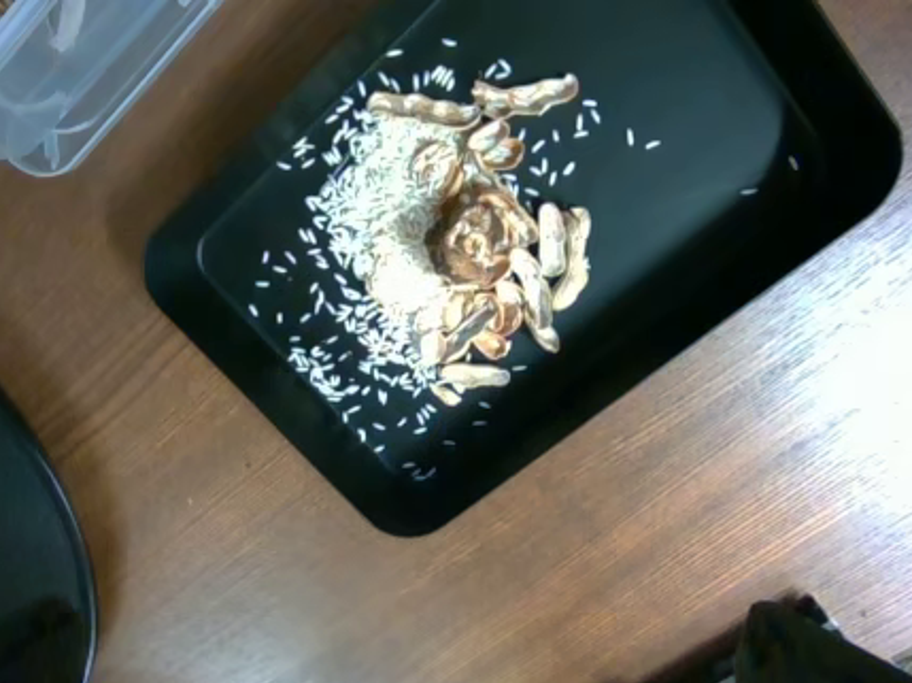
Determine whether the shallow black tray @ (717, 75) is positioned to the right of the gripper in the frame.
Yes.

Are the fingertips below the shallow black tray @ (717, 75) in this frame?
Yes.

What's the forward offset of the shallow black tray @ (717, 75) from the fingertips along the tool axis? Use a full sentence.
Depth-wise, along the approach, the shallow black tray @ (717, 75) lies in front of the fingers by 0.243 m.

